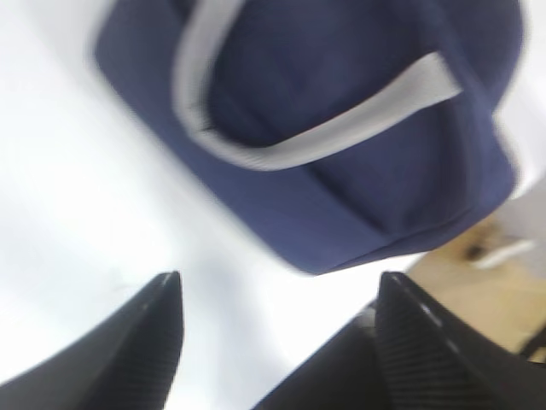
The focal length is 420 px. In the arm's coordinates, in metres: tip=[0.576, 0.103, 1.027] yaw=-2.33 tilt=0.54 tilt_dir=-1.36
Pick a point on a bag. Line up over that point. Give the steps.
Bag: at (334, 119)
Spot straight below the gripper: (183, 248)
Error right in the image ≈ 0.056 m
Error up in the image ≈ 0.076 m
Image right, in the arm's axes = (cos(yaw), sin(yaw)) = (cos(-2.33), sin(-2.33)) = (-0.688, -0.725)
Image up, in the arm's axes = (-sin(yaw), cos(yaw)) = (0.725, -0.688)
Move = error right × image right + error up × image up = 0.056 × (-0.688, -0.725) + 0.076 × (0.725, -0.688) = (0.017, -0.093) m
Target = tip + move = (0.576, 0.103) + (0.017, -0.093) = (0.593, 0.010) m
Length of the move = √(0.017² + (-0.093)²) = 0.095 m
Already lined up (within 0.02 m)? 0.095 ≥ 0.02, so no
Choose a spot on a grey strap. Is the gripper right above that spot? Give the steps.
Grey strap: at (427, 83)
Spot straight below the gripper: (183, 248)
Error right in the image ≈ 0.084 m
Error up in the image ≈ 0.087 m
Image right, in the arm's axes = (cos(yaw), sin(yaw)) = (cos(-2.33), sin(-2.33)) = (-0.688, -0.725)
Image up, in the arm's axes = (-sin(yaw), cos(yaw)) = (0.725, -0.688)
Move = error right × image right + error up × image up = 0.084 × (-0.688, -0.725) + 0.087 × (0.725, -0.688) = (0.005, -0.121) m
Target = tip + move = (0.576, 0.103) + (0.005, -0.121) = (0.581, -0.018) m
Length of the move = √(0.005² + (-0.121)²) = 0.121 m
Lined up (within 0.02 m)? 0.121 ≥ 0.02, so no
